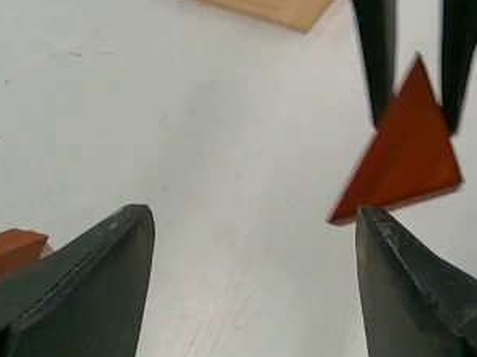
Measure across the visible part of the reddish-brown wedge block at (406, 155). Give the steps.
Real size ≈ 2.9 cm
Endpoints: (373, 138), (459, 183)
Size in pixels = √((459 − 373)² + (183 − 138)²) = 97 px
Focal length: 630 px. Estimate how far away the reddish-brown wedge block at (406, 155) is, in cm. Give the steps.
Distance = focal length × real size ÷ size in pixels = 630 × 2.9 ÷ 97 = 18.8 cm
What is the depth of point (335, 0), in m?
0.587
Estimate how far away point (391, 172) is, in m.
0.187
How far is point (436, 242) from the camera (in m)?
0.418
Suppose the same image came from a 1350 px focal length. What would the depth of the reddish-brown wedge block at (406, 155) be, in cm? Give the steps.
Distance = focal length × real size ÷ size in pixels = 1350 × 2.9 ÷ 97 = 40.4 cm
